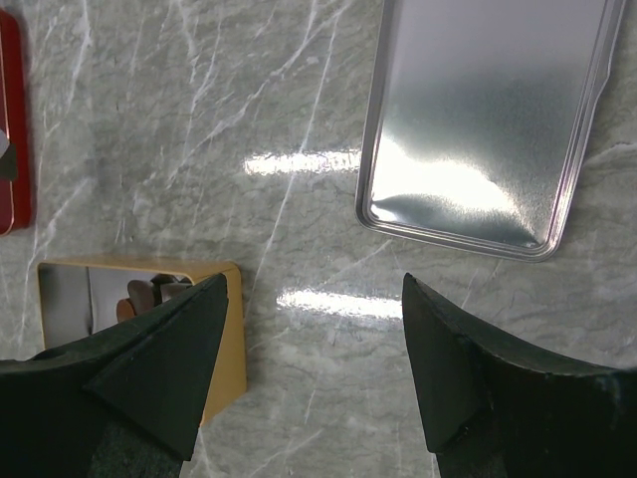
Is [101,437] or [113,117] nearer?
[101,437]

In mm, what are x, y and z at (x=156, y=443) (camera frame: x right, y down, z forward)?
(-39, 47, 88)

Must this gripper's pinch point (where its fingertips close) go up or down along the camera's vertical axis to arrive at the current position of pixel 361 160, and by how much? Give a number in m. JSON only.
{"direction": "up", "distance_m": 0.068}

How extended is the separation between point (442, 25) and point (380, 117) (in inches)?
2.46

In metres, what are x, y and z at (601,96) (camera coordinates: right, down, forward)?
(0.144, -0.073, 0.202)

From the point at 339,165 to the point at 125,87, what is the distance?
0.219 m

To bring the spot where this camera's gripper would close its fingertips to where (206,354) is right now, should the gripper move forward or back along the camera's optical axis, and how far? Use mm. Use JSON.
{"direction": "back", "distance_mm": 26}

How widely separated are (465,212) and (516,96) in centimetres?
7.0

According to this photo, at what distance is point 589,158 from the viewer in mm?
207

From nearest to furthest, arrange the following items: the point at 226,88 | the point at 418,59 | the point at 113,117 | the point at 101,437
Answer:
the point at 101,437 → the point at 418,59 → the point at 226,88 → the point at 113,117

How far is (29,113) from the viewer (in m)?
0.406

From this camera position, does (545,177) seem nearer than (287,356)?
Yes

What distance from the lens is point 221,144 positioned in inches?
12.07

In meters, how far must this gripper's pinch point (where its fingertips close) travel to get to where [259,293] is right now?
0.166

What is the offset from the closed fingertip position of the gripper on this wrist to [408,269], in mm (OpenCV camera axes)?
(59, 3, 105)

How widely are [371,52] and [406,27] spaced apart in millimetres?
25

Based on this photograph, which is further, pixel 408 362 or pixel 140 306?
pixel 140 306

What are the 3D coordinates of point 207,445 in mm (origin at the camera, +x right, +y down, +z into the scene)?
(-106, 188, 348)

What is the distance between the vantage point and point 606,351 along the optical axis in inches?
8.36

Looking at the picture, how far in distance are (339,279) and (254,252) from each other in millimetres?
73

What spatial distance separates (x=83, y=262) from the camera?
32.1 centimetres

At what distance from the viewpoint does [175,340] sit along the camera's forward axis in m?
0.099

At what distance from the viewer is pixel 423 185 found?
0.244 meters

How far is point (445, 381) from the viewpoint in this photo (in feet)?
0.305

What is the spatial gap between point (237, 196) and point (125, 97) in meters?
0.149

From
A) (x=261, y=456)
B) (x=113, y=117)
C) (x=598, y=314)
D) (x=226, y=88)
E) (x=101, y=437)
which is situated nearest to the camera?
(x=101, y=437)

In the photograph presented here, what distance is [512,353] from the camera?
7.6cm
